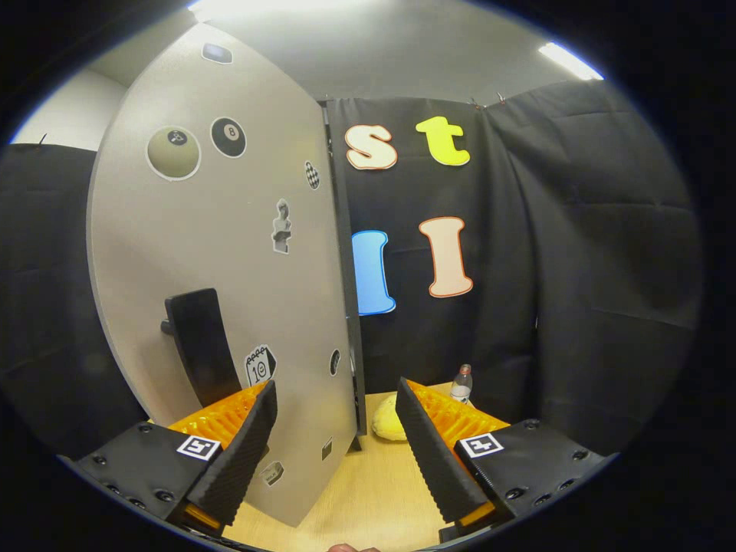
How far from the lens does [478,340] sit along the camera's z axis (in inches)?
33.78

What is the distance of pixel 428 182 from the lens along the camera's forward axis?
0.83 meters

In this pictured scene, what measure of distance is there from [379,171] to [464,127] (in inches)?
18.31

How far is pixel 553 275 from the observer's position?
0.74m

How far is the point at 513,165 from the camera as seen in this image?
0.79 m

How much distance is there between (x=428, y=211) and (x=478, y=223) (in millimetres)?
194

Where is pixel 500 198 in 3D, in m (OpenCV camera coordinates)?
(0.505, -0.333, 0.815)

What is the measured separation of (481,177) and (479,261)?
1.217 feet

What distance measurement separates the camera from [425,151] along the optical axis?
827mm

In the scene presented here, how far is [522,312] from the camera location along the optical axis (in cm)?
81.8

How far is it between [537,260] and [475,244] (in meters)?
0.26

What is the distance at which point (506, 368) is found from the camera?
835mm

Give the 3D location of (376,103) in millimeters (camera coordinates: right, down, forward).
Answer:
(64, -818, 806)

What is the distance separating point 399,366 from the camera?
0.86m

